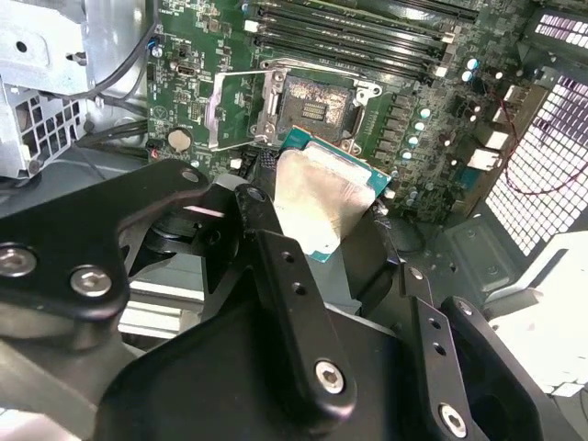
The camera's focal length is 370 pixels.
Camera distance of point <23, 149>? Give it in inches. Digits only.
10.2

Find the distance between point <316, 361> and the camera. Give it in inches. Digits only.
2.5

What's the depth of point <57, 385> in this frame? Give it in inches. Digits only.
2.1

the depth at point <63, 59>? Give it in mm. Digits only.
218

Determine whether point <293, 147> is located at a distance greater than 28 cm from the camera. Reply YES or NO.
NO

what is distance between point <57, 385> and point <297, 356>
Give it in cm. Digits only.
3.7

